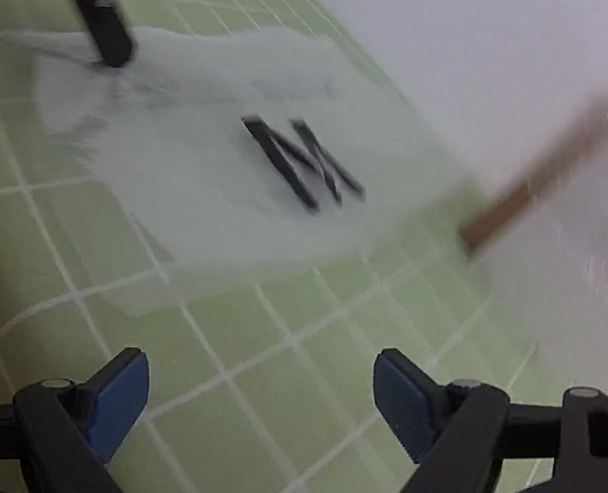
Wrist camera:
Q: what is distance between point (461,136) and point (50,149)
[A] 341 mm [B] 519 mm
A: A
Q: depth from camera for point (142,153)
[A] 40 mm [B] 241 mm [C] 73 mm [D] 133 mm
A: B
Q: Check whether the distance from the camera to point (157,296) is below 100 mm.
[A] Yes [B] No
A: B
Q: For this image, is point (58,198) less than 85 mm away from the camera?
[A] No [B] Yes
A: A
